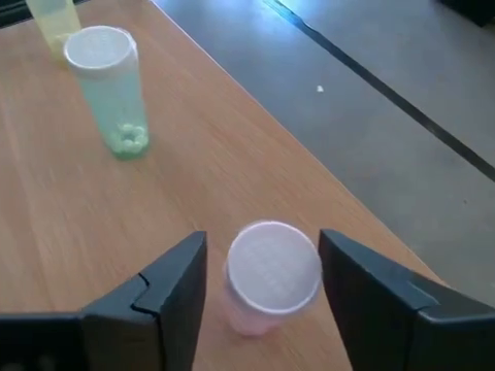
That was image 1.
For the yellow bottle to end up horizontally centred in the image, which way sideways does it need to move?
right
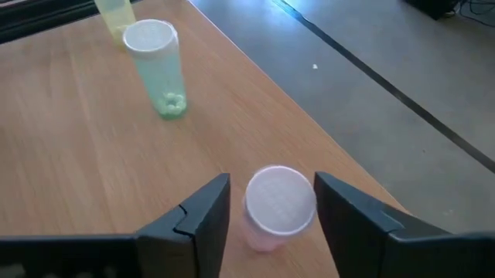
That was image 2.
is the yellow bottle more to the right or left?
left
